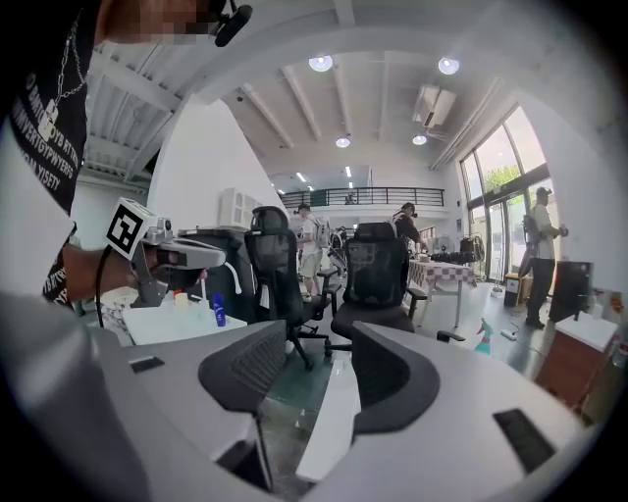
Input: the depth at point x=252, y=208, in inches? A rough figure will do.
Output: 112 inches.
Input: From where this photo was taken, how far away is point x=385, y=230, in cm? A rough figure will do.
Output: 121 centimeters.
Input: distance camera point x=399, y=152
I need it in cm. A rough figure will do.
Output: 536 centimeters.
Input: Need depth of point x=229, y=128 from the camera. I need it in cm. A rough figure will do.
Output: 221 centimeters.
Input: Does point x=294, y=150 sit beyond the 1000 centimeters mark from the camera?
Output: No.
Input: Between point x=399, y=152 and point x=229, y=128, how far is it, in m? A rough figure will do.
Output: 6.58 meters.
